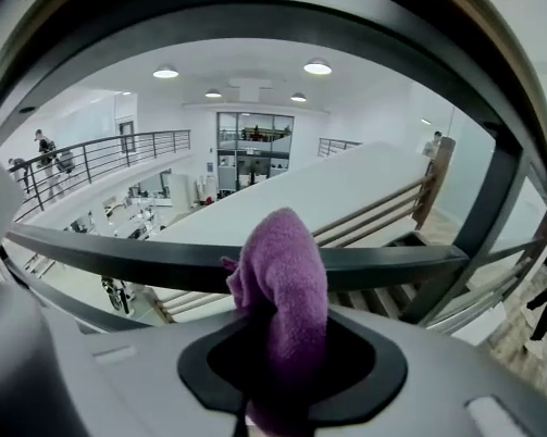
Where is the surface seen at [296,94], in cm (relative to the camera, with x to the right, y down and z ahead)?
(62.7, -407.8, 457.0)

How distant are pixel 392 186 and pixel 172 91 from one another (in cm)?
721.4

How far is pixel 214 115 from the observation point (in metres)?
6.335

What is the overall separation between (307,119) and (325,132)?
999 millimetres

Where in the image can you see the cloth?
(284, 275)

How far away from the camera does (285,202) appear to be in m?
1.649

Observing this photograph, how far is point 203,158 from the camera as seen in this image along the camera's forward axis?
7.097m

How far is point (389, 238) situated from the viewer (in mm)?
1708

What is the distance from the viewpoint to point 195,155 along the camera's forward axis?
7.007 m

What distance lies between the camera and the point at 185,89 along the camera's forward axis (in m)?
5.151

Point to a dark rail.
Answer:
[120,254]

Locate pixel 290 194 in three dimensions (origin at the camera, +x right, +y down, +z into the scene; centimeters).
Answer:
(17.1, -24.5, 160.8)

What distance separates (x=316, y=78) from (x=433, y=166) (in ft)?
16.721

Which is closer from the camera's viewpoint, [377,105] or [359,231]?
[359,231]

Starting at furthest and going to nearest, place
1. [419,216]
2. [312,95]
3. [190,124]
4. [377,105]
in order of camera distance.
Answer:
1. [190,124]
2. [312,95]
3. [377,105]
4. [419,216]

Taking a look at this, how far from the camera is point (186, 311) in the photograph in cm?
246.9

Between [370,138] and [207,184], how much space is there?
22.877 feet

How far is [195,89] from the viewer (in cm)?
532.6
